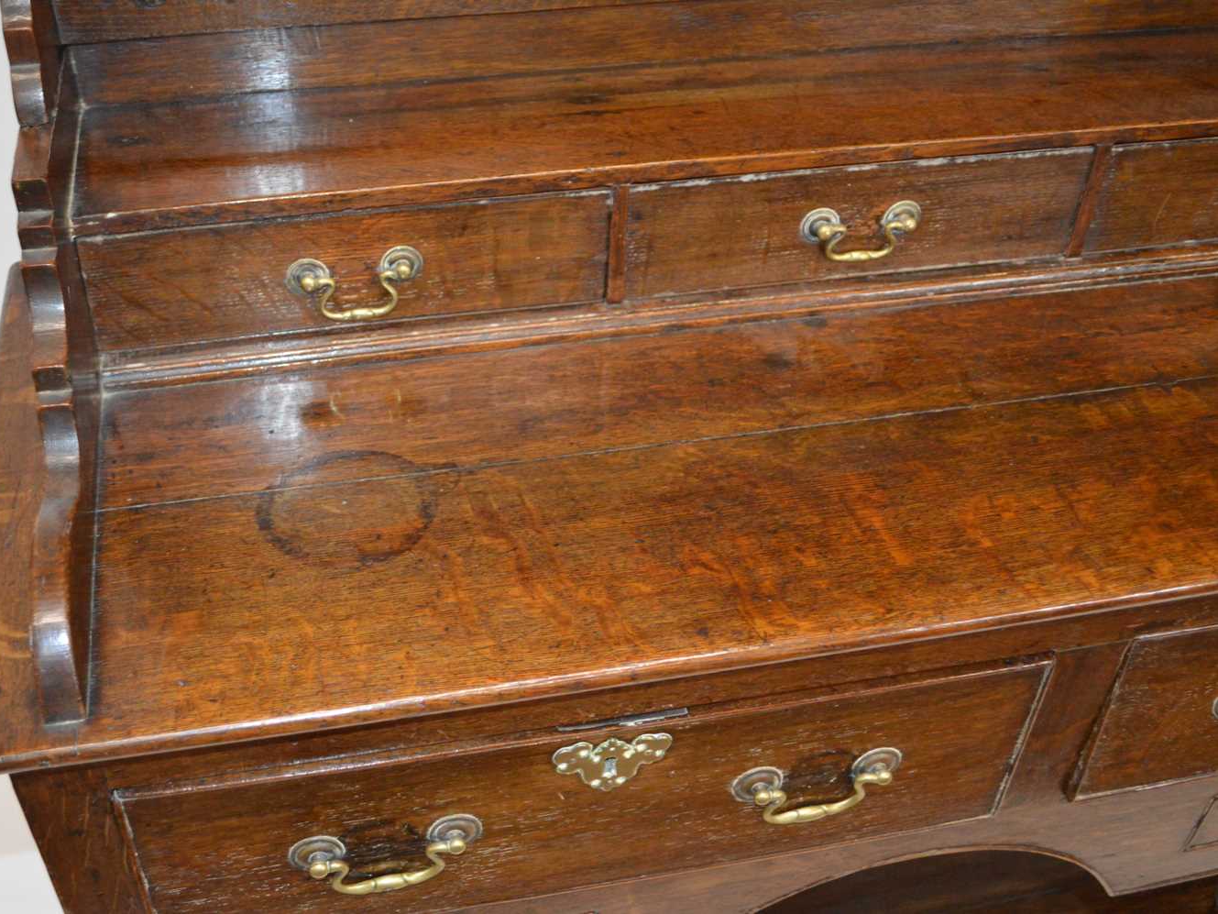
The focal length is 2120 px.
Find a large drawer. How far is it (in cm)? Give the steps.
Pixel: (580, 814)
Opposite edges: (140, 862), (1020, 732)
Size in the image = sqrt((1020 - 140)**2 + (862 - 732)**2) = 890 px
True size ~ 51.9 cm
Depth = focal length * true size / size in the image = 2120 * 51.9 / 890 = 123.6 cm
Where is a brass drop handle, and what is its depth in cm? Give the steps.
Pixel: (337, 869)
Opposite edges: (293, 867), (481, 836)
Size in the image = sqrt((481 - 293)**2 + (867 - 836)**2) = 191 px
True size ~ 11.0 cm
Depth = focal length * true size / size in the image = 2120 * 11.0 / 191 = 122.1 cm
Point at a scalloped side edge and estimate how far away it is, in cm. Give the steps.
Pixel: (62, 496)
Opposite edges: (54, 249), (66, 719)
Size in the image = sqrt((66 - 54)**2 + (719 - 249)**2) = 470 px
True size ~ 25.6 cm
Depth = focal length * true size / size in the image = 2120 * 25.6 / 470 = 115.5 cm
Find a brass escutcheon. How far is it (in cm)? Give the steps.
Pixel: (610, 759)
Opposite edges: (554, 768), (673, 743)
Size in the image = sqrt((673 - 554)**2 + (768 - 743)**2) = 122 px
True size ~ 6.9 cm
Depth = focal length * true size / size in the image = 2120 * 6.9 / 122 = 119.9 cm
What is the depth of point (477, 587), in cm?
116.9
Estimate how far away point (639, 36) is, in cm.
137.9
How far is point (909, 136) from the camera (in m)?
1.313
